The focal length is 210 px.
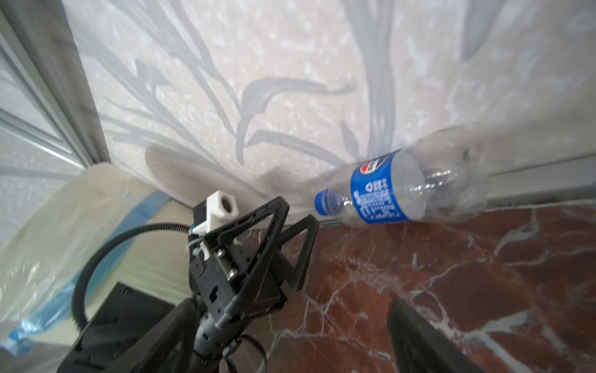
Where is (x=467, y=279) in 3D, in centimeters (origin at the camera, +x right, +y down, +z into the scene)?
(12.1, 5.8, 14.3)

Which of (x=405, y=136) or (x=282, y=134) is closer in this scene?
(x=405, y=136)

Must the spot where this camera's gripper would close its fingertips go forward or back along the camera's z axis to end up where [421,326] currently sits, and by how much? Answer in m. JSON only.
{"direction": "back", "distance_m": 0.022}

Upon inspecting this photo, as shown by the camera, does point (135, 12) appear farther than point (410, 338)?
Yes

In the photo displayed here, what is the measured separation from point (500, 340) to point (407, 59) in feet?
0.544

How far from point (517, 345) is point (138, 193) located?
0.450m

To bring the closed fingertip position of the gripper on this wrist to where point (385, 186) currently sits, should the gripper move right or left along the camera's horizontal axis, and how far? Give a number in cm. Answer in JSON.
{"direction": "right", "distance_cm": 7.9}

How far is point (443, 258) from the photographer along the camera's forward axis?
0.160 m

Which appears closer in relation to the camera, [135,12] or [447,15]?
[447,15]

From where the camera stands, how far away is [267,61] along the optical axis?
0.173 meters

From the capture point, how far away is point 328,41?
5.68 inches

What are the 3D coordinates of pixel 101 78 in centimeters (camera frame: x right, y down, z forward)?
(-24.2, -13.2, 27.0)

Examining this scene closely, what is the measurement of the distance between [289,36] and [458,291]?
8.05 inches

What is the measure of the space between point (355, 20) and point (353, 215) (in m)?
0.147

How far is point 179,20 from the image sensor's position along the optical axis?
169 millimetres

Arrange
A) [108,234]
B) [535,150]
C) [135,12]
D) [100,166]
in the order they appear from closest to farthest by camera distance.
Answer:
[535,150] < [135,12] < [108,234] < [100,166]

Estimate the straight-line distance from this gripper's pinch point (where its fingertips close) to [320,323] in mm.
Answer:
154

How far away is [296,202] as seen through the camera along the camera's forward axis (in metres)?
0.374

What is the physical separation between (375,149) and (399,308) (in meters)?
0.153

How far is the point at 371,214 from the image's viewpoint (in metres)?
0.190

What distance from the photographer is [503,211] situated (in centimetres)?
14.5

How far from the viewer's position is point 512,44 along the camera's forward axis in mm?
113

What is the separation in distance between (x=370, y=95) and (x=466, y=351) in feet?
0.562

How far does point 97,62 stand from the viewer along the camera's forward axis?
0.245m

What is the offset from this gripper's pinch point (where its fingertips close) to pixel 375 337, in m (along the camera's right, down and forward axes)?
(0.071, 0.063, 0.077)

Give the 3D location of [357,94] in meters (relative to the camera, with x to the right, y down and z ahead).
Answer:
(0.054, -0.070, 0.168)

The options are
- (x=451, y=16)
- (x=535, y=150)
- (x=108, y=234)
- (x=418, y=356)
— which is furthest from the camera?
(x=108, y=234)
